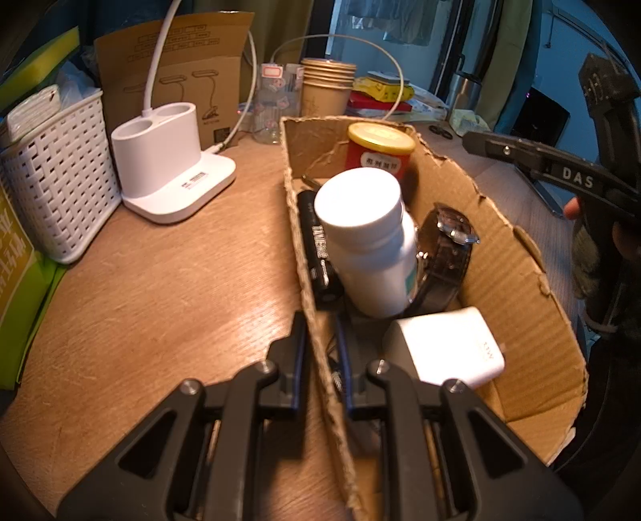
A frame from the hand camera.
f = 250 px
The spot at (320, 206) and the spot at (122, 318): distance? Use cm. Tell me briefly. About 14 cm apart.
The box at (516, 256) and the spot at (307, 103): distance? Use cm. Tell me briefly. About 29 cm apart.
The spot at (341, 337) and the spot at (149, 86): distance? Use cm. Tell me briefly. About 25 cm apart.
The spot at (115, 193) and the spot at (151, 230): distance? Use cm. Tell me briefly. About 7 cm apart.
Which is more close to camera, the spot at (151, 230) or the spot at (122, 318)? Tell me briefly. The closer one is the spot at (122, 318).
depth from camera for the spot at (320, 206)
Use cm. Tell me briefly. That's 9 cm.
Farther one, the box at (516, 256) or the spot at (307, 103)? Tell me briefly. The farther one is the spot at (307, 103).
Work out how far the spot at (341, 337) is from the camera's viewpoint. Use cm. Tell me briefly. The depth is 10 cm.
